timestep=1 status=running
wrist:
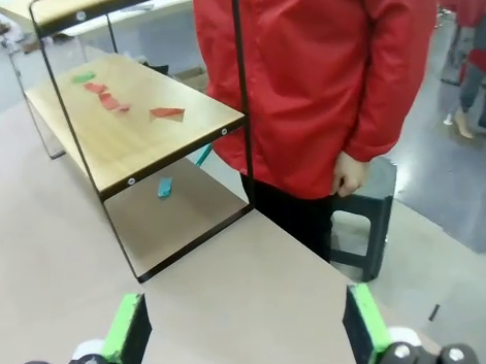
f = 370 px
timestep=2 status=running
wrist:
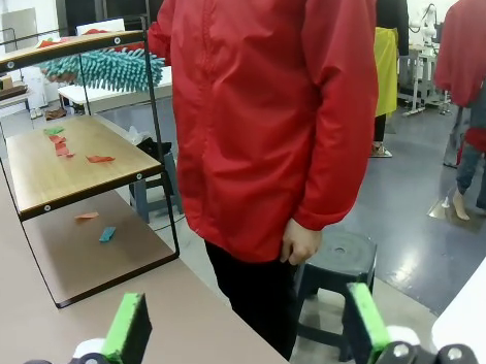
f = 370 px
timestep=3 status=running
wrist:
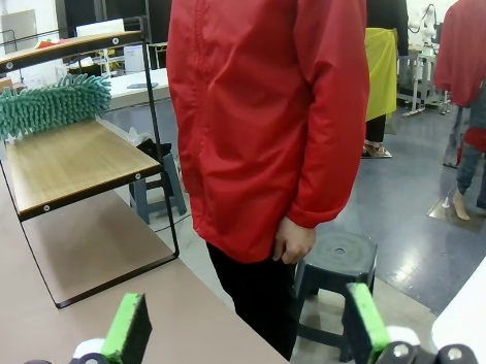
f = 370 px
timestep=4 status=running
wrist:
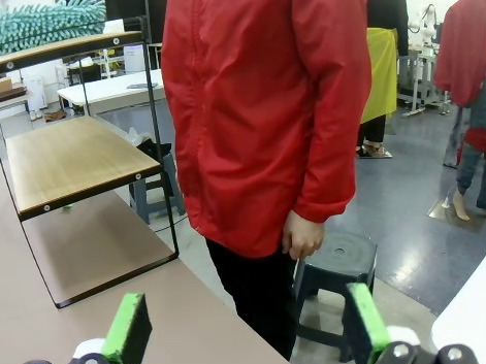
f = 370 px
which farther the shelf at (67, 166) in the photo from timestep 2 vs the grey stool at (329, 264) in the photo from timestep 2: grey stool
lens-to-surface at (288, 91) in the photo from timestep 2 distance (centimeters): 59.7
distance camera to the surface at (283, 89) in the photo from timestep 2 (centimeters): 59.5
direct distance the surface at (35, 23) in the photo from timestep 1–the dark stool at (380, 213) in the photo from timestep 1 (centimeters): 116.0
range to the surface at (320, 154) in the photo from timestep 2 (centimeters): 59.6
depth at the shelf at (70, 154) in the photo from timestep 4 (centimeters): 55.7
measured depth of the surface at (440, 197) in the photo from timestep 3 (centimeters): 233.0
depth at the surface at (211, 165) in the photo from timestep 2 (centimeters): 69.3
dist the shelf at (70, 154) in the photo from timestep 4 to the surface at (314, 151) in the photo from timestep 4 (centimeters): 39.7
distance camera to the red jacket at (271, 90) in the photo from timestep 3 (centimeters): 58.9
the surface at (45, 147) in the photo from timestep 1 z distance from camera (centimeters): 74.0
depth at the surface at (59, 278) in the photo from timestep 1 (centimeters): 47.3
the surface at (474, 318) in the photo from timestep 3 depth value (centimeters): 41.1
